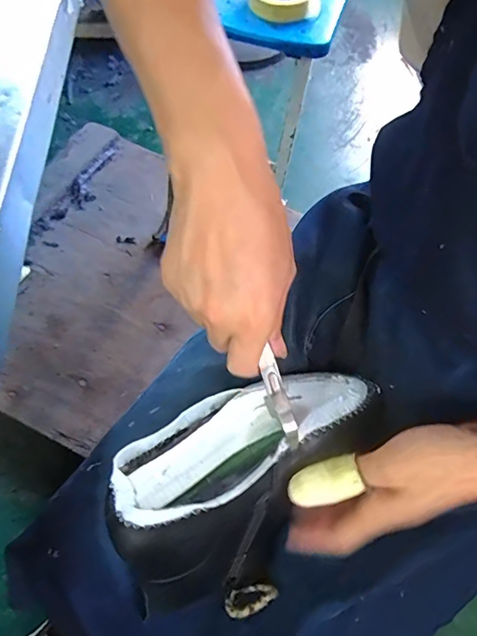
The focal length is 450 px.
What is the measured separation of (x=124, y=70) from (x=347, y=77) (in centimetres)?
75.7

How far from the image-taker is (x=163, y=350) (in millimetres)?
965

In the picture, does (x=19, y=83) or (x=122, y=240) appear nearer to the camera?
(x=19, y=83)

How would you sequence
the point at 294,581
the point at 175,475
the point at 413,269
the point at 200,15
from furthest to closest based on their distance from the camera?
the point at 294,581 → the point at 175,475 → the point at 413,269 → the point at 200,15

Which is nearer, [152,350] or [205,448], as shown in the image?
[205,448]

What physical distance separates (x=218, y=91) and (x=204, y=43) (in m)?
0.026

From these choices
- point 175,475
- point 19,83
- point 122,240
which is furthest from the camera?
point 122,240

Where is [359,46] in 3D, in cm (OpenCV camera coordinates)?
(44.6, -99.2, 171.6)

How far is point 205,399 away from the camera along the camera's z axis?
38.7 centimetres

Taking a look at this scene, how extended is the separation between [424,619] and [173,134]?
416mm

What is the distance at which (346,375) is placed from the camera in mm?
391

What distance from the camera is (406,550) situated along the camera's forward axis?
367 millimetres

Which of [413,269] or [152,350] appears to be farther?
[152,350]

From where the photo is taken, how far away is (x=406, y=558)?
36.2cm

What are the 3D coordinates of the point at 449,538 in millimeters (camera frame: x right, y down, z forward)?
(174, 183, 358)

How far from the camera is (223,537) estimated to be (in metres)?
0.340

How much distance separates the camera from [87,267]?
1.065 m

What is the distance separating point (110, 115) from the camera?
1.484m

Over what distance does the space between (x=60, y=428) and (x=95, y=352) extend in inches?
6.75

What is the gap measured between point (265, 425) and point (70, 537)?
195 mm

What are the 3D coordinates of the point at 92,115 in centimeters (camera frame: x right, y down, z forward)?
(-45.4, -62.7, 146.6)

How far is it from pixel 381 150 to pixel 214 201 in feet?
0.656

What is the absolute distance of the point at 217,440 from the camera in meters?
0.356
